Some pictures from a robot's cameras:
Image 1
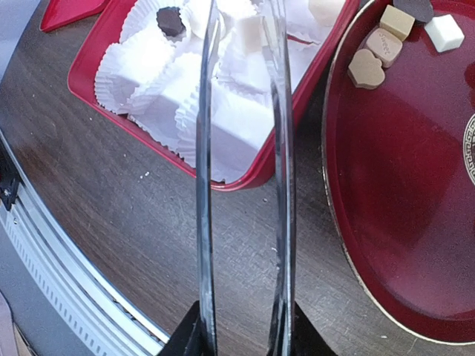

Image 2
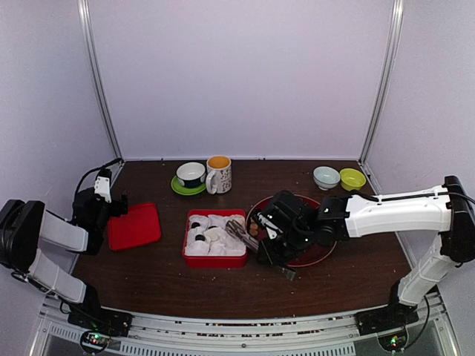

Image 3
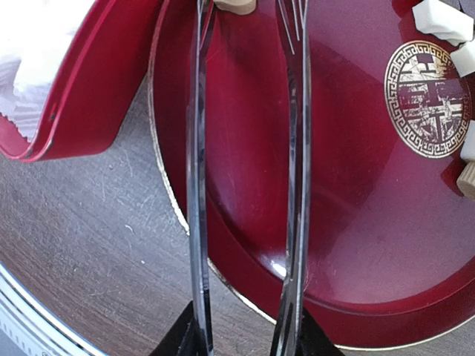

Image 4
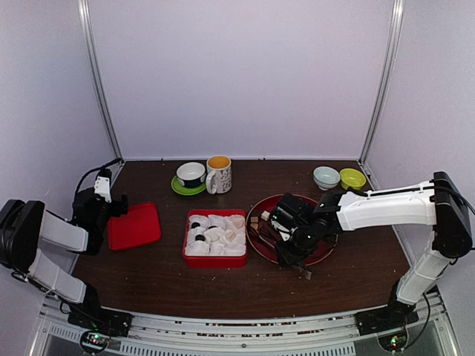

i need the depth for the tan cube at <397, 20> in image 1 Looks like 135 millimeters.
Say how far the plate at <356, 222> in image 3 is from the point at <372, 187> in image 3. Estimated: 21 millimeters.
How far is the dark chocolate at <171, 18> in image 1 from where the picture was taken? It's 180 millimeters away.
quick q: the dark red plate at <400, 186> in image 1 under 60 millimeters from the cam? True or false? False
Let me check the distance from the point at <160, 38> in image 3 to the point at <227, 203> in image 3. That's roughly 87 millimeters.
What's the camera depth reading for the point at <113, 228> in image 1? Maybe 221 millimeters.
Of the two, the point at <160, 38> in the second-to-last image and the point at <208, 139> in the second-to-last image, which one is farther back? I think the point at <208, 139> in the second-to-last image.
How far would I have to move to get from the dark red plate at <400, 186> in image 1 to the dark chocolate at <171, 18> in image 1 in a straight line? Around 224 millimeters, point to point.
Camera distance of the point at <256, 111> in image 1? Depth: 174 millimeters.
